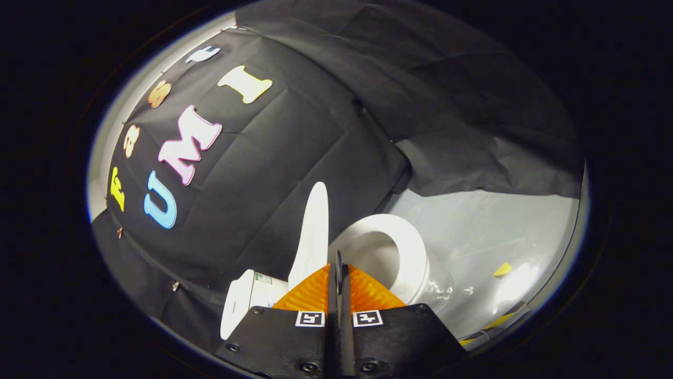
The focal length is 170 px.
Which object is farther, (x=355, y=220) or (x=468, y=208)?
(x=355, y=220)

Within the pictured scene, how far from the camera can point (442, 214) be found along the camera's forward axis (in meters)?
0.676

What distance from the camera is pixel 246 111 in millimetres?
563

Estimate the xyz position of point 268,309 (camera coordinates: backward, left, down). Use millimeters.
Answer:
(-63, 37, 66)

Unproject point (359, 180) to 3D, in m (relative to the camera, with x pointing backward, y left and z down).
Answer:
(-0.783, -0.085, -0.085)

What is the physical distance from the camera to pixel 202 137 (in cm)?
52.8

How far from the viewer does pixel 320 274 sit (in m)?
0.117

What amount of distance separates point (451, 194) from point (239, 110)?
3.444ft

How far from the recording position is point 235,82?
51.0 cm

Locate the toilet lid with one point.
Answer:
[314, 232]

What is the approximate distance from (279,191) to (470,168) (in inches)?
33.49

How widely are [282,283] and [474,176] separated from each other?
35.73 inches

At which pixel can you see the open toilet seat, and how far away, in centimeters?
(404, 252), 27.5 centimeters

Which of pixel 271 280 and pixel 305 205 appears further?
pixel 305 205

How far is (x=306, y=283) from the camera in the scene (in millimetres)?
103

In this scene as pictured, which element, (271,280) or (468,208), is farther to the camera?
(468,208)

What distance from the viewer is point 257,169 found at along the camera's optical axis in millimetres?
634

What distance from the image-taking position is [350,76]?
60.2 cm

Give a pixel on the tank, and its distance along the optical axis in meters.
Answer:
[250, 297], 0.333 meters

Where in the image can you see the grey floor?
(505, 227)

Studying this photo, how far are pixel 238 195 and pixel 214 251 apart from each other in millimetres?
394
